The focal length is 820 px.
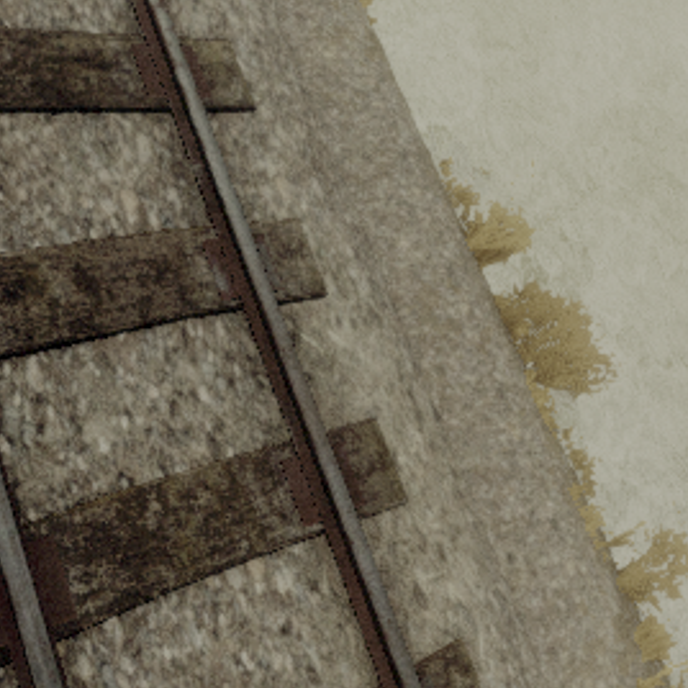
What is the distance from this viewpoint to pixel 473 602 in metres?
5.06

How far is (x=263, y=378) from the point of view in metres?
5.09

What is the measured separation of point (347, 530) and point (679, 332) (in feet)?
16.8

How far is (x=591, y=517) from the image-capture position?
5.93 m

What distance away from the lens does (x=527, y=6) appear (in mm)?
9539

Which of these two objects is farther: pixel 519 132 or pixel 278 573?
pixel 519 132

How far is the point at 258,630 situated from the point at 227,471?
0.84 metres

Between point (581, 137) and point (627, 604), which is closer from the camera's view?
point (627, 604)

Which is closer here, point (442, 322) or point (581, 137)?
point (442, 322)

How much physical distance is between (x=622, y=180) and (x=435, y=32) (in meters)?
2.65

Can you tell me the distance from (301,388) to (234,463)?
54cm

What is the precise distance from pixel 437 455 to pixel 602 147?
524 cm

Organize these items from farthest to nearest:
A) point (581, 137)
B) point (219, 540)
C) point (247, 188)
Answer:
point (581, 137) → point (247, 188) → point (219, 540)

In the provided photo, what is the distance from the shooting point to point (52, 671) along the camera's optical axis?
3.97 m

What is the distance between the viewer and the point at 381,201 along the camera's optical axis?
6.14 meters

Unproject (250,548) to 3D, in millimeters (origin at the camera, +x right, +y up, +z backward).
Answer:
(-442, -1070, -4638)

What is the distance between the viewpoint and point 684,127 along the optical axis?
9864 mm

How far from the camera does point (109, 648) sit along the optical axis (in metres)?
4.29

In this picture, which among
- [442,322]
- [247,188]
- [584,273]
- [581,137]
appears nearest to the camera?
[247,188]

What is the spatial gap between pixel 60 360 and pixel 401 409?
1.95 metres

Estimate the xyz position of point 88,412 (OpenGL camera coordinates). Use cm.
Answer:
(-125, -33, -467)

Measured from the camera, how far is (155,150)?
17.7ft

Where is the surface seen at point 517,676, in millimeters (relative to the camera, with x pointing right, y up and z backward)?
(1082, -2024, -5000)
